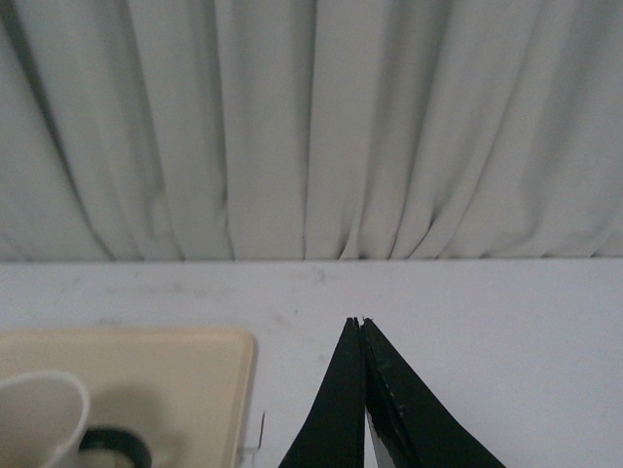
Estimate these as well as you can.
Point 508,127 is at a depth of 42 centimeters.
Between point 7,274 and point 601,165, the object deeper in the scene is point 7,274.
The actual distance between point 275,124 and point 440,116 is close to 17 centimeters.
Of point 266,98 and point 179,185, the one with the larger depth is point 179,185.
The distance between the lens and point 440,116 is 40 centimeters.
